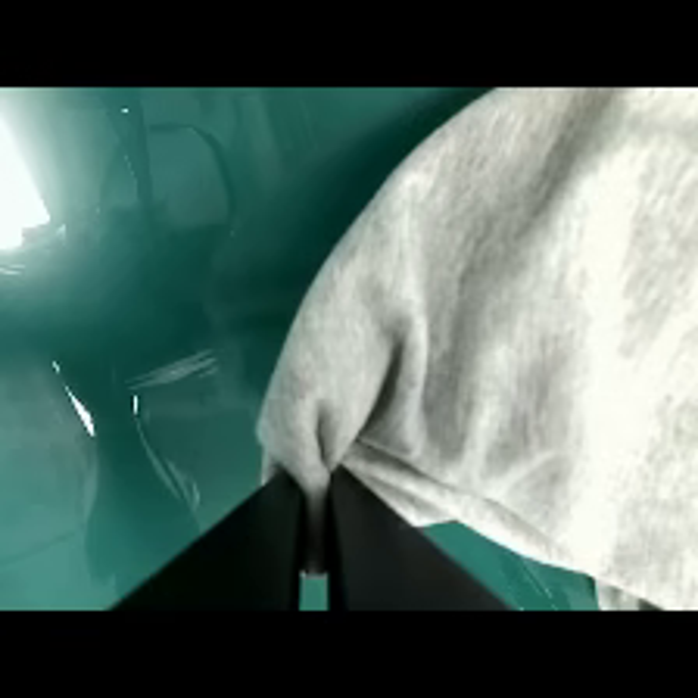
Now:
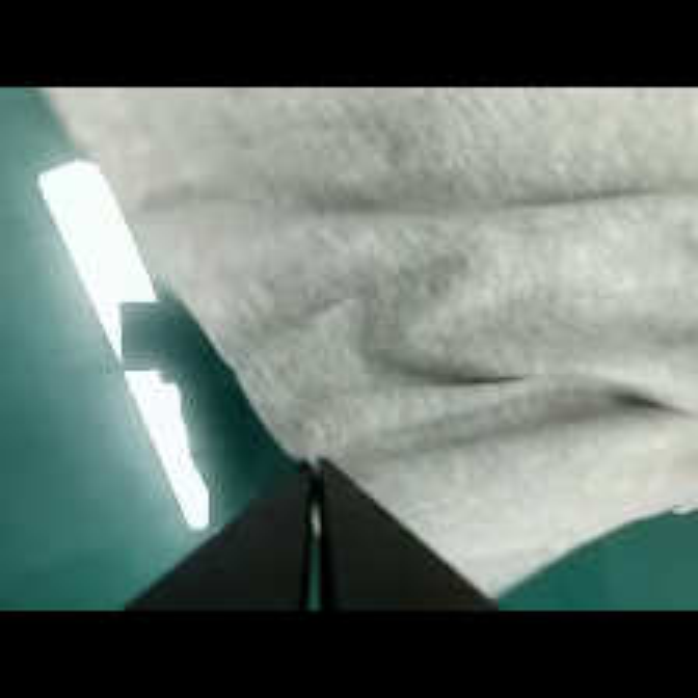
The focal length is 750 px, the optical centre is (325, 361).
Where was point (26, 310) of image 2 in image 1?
out of view
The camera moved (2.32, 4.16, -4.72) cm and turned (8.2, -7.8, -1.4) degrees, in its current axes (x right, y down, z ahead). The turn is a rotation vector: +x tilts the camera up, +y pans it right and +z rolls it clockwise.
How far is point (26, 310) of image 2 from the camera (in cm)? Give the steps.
In image 1: out of view, so can't triangulate
Depth ~ 20.7 cm
